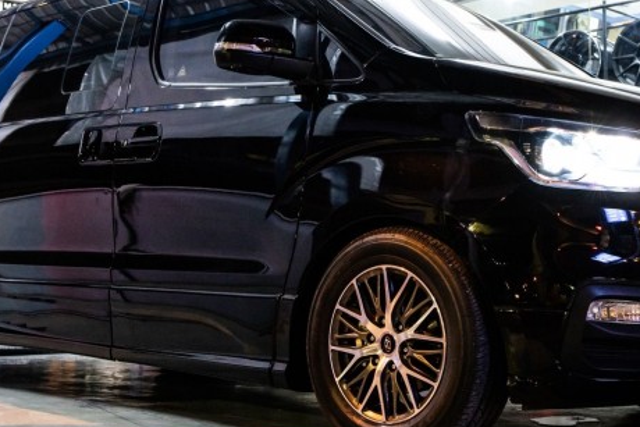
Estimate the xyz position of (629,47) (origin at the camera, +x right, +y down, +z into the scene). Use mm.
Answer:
(3020, -1615, 10735)

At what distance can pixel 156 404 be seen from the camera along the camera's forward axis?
4687mm

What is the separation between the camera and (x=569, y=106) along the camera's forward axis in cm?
320

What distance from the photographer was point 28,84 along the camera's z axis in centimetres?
496

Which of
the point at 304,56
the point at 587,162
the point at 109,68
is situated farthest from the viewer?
the point at 109,68

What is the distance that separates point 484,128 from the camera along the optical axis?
3.20 meters

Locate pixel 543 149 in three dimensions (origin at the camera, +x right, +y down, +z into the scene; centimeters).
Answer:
(64, -18, 315)

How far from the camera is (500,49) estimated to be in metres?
4.09

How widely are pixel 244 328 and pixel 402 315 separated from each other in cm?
63

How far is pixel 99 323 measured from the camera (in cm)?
428

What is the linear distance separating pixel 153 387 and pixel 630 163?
291 cm

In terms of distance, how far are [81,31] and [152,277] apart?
4.30 ft

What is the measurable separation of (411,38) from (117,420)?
1785 millimetres

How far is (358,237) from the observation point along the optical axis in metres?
3.51

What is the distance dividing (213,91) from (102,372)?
8.54ft

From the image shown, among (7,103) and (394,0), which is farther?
(7,103)

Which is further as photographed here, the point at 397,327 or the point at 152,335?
the point at 152,335

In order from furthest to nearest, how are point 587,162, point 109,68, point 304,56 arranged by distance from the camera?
point 109,68 → point 304,56 → point 587,162

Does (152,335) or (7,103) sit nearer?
(152,335)

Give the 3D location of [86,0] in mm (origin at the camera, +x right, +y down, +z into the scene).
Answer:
(-1022, -934, 4841)

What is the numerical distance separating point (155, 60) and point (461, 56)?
1285 millimetres

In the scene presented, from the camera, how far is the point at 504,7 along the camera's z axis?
442 inches

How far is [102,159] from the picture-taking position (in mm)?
4316
